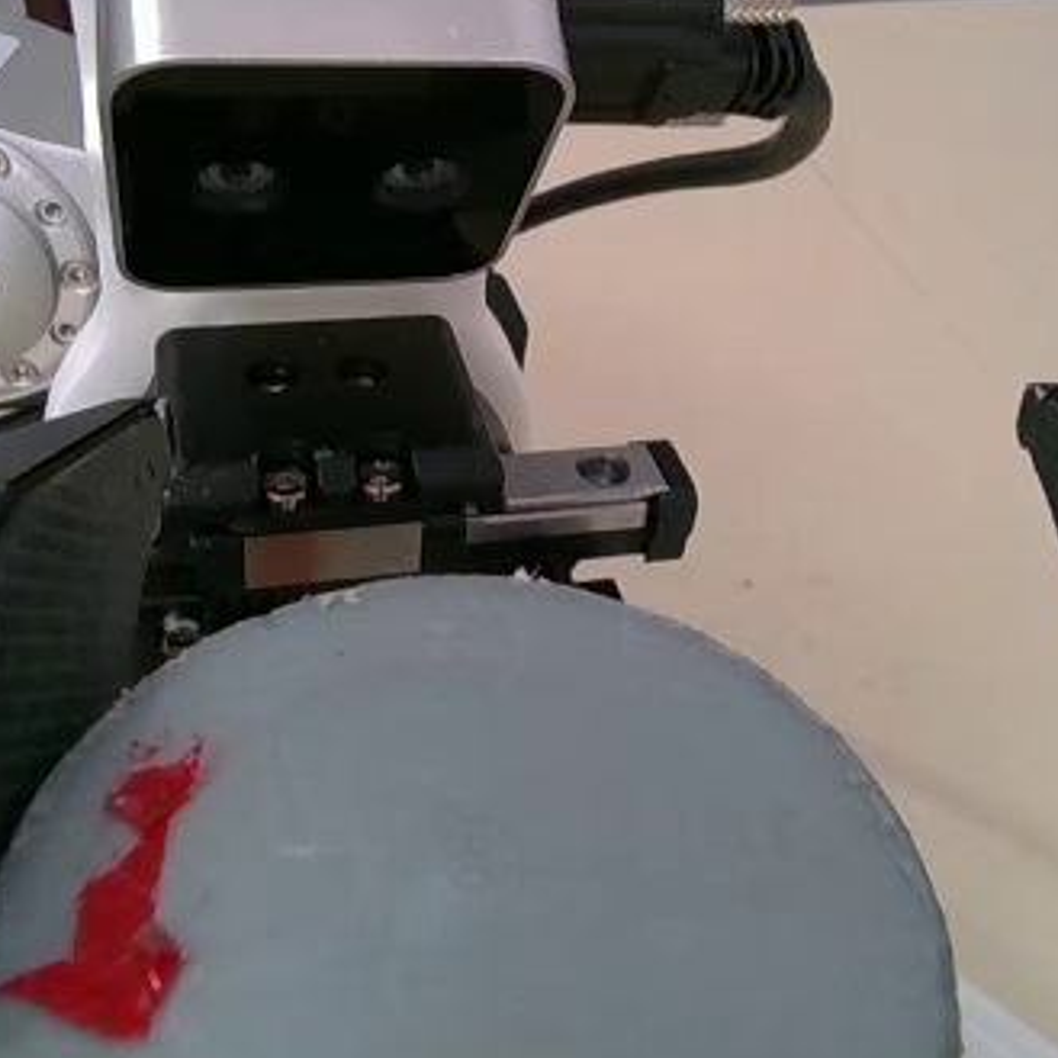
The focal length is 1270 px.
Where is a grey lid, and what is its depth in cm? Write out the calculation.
Pixel: (512, 853)
Edges: (11, 848), (914, 848)
Size in the image = 914 - 11 = 903 px
Physical size ≈ 4.9 cm
Distance = focal length × physical size / size in the image = 1270 × 4.9 / 903 = 6.9 cm
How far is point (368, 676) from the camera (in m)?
0.070
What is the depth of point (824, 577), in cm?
35.7
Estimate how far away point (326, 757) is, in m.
0.067
